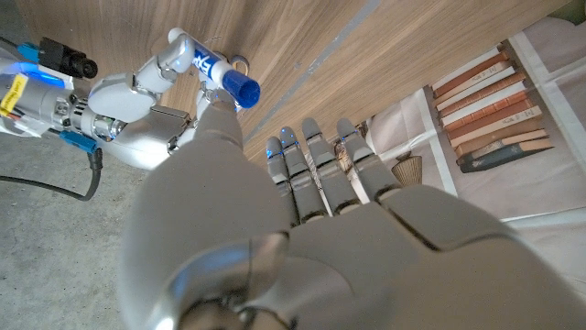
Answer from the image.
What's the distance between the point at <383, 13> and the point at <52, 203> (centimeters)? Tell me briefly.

About 96.7 cm apart.

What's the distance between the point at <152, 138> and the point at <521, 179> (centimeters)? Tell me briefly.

About 54.6 cm apart.

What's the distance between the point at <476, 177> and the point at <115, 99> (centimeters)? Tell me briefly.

About 57.0 cm apart.

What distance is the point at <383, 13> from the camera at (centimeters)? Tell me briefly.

34.2 cm, roughly.

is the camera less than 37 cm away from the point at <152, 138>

yes

